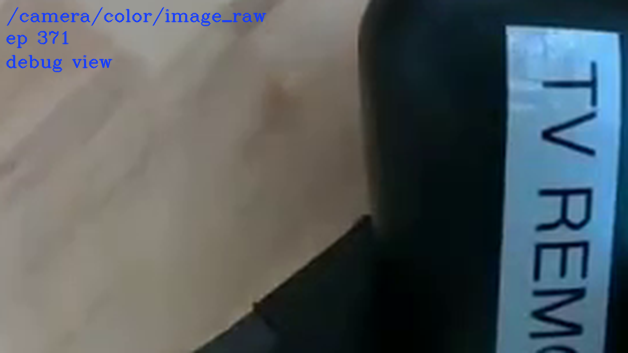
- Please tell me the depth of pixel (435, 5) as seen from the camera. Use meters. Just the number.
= 0.075
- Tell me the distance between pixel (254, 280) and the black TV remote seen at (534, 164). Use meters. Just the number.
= 0.059
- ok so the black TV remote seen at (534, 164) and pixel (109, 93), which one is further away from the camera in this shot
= pixel (109, 93)
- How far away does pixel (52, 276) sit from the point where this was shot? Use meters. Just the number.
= 0.120
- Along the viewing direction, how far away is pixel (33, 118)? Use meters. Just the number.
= 0.118
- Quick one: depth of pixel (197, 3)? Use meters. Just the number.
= 0.117
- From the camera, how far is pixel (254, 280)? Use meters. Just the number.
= 0.121
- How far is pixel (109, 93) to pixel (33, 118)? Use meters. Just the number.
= 0.011
